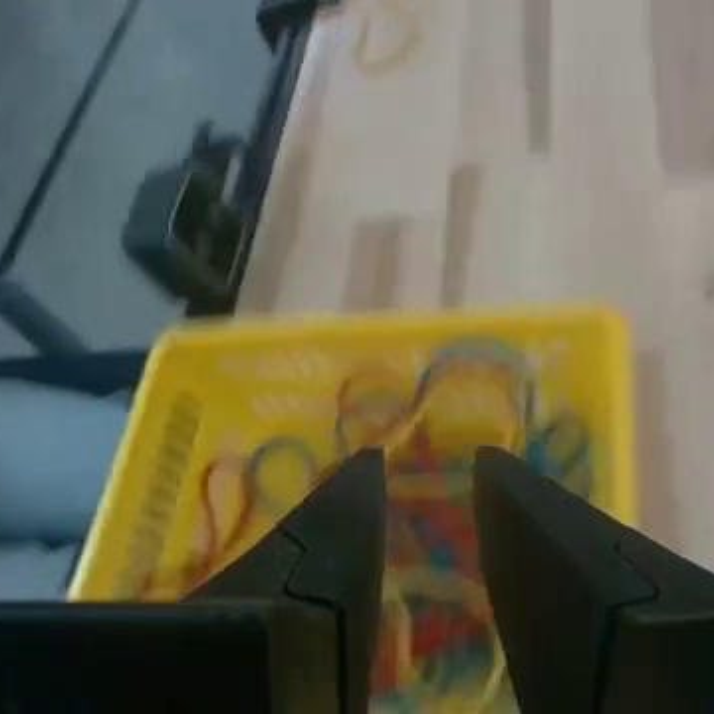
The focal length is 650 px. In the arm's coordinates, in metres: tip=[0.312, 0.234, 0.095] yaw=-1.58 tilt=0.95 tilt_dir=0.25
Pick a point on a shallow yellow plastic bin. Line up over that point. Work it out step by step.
Shallow yellow plastic bin: at (240, 379)
Going straight down, the gripper lands at: (522, 596)
Gap right in the image ≈ -0.087 m
Gap up in the image ≈ 0.073 m
Image right, in the arm's axes = (cos(yaw), sin(yaw)) = (cos(-1.58), sin(-1.58)) = (-0.009, -1.000)
Image up, in the arm's axes = (-sin(yaw), cos(yaw)) = (1.000, -0.009)
Move = gap right * image right + gap up * image up = -0.087 * (-0.009, -1.000) + 0.073 * (1.000, -0.009) = (0.074, 0.086) m
Target = tip + move = (0.312, 0.234) + (0.074, 0.086) = (0.386, 0.320) m
Length of the move = sqrt(0.074^2 + 0.086^2) = 0.113 m
Lined up already (within 0.02 m)? 0.113 >= 0.02, so no
